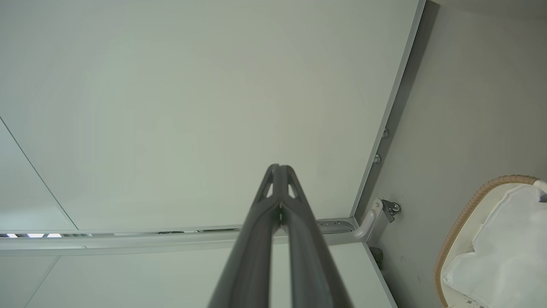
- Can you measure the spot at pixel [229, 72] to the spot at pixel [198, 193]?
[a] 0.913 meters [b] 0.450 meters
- [b]
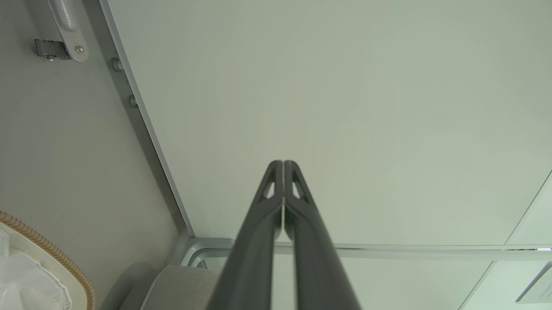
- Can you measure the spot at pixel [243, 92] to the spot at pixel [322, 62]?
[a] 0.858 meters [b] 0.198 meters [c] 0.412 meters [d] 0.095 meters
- [b]
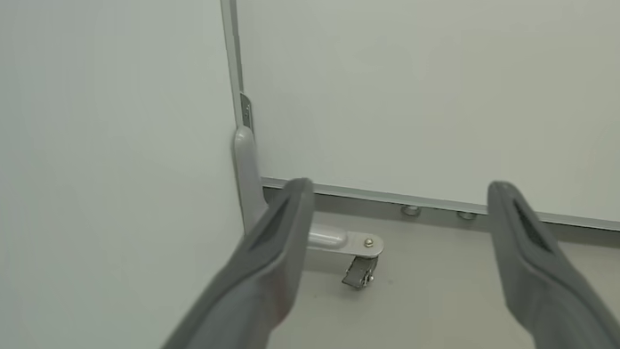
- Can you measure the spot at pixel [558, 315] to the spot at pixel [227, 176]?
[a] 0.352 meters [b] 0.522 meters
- [b]
